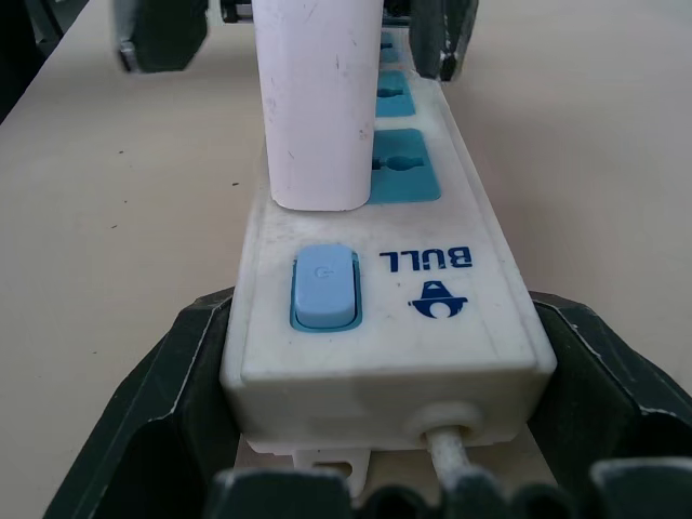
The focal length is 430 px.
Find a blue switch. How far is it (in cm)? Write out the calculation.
Location: (321, 285)
Opposite edges: (292, 287), (359, 287)
Size in the image = 359 - 292 = 67 px
Real size: about 1.2 cm
Depth = focal length * real size / size in the image = 430 * 1.2 / 67 = 7.7 cm
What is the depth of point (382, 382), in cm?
6.8
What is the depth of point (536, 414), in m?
0.076
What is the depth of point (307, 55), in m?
0.073
